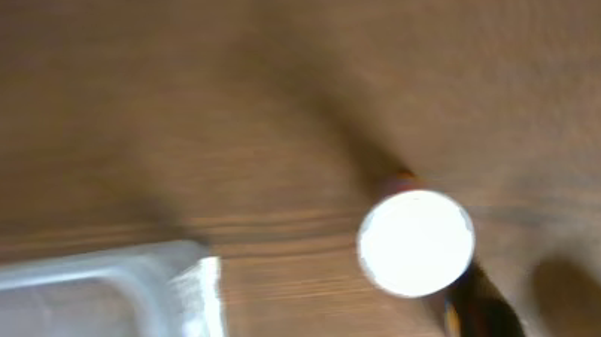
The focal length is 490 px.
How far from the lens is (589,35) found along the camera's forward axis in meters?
0.261

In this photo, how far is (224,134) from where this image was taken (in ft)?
0.990

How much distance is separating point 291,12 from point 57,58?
0.150 meters

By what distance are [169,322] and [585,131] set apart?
0.244 m

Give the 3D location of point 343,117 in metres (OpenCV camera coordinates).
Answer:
(0.026, -0.030, 0.288)

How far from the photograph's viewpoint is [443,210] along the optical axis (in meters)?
0.151

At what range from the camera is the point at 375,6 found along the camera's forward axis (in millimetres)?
281

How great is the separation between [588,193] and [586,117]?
0.144 feet

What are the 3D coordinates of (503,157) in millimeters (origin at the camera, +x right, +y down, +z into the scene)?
(118, -7, 273)

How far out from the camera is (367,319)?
0.962 feet

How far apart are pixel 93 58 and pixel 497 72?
24.3 cm

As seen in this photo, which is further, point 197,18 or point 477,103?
point 197,18

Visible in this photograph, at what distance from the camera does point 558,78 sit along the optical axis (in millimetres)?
265

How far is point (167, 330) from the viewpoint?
8.69 inches

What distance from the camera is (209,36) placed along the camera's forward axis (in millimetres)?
300

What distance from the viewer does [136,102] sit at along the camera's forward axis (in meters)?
0.310

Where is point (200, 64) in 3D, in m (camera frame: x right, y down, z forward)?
(-0.059, -0.062, 0.302)

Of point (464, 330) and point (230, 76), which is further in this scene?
point (230, 76)

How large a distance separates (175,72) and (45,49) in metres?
0.085

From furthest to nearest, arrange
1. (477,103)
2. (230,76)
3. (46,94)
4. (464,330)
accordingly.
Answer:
1. (46,94)
2. (230,76)
3. (477,103)
4. (464,330)

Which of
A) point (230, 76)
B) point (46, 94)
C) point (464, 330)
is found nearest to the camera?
point (464, 330)

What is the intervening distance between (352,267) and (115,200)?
6.13 inches

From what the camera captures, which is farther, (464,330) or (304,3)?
(304,3)
